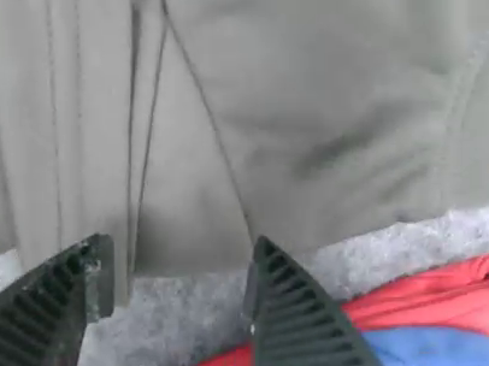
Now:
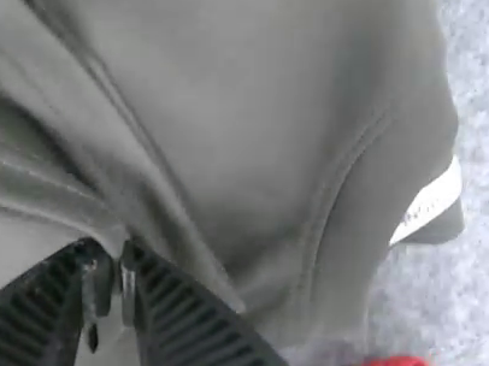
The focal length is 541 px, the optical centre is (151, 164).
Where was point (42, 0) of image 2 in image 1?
out of view
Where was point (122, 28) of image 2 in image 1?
out of view
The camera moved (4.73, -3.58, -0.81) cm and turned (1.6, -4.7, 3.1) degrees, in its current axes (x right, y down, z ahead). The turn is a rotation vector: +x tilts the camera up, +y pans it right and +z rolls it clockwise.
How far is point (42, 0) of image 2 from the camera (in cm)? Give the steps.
Same point in image 1: out of view, so can't triangulate
Depth by eye ≈ 12.7 cm
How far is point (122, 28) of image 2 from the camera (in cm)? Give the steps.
Same point in image 1: out of view, so can't triangulate
Depth by eye ≈ 13.1 cm
